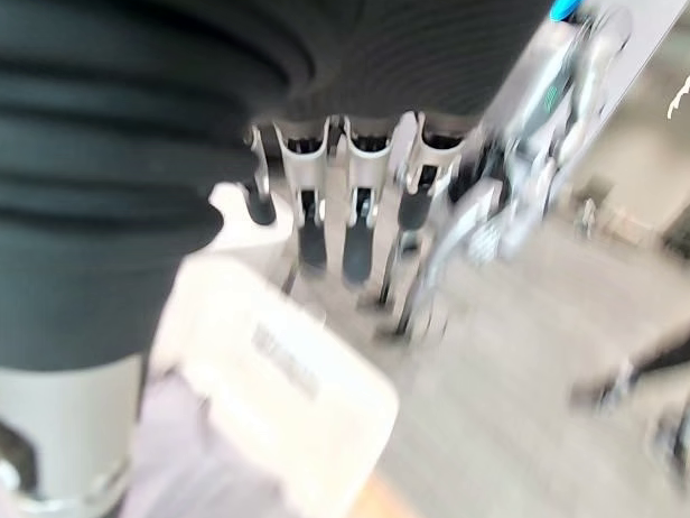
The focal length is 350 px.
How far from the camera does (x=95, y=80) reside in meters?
0.047

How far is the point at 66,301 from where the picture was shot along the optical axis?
0.233ft

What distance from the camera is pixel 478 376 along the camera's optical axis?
3.863ft

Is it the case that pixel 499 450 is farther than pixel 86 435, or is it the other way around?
pixel 499 450

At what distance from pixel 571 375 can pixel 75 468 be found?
1596 millimetres

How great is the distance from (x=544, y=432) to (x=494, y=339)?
0.377 meters

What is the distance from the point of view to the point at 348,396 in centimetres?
31.5

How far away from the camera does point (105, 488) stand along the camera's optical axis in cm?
9.0

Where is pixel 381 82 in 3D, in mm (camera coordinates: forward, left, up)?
(78, -8, 37)

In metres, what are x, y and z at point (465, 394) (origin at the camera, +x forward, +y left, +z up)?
(1.091, -0.366, -0.413)

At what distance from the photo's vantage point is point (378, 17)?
0.205ft

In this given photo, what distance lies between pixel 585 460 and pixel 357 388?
1.090 meters

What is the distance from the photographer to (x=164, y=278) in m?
0.086

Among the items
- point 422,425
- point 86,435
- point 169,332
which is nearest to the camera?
point 86,435

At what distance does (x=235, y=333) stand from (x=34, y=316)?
30.1cm

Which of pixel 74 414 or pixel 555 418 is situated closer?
pixel 74 414

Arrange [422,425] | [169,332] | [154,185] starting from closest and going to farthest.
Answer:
1. [154,185]
2. [169,332]
3. [422,425]

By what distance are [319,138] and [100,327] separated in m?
0.098

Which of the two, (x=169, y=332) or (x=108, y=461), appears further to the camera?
(x=169, y=332)

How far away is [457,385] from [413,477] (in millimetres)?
368

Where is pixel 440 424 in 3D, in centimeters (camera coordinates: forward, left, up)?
(96.9, -26.0, -45.2)

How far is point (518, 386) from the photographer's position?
120.1 cm

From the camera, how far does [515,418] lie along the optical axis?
1.077 metres
